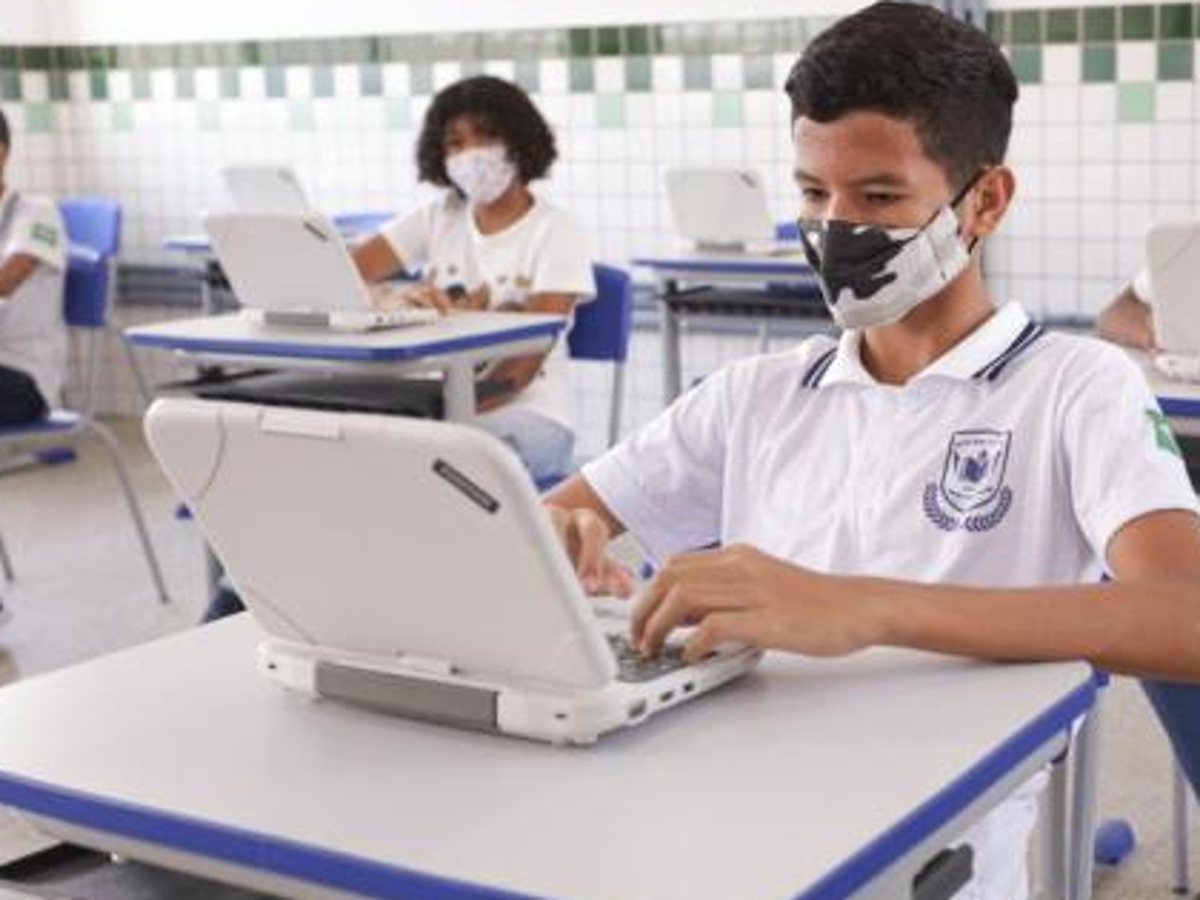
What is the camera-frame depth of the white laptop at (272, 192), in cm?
602.3
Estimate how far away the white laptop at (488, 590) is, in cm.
112.3
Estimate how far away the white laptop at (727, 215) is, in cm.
500.0
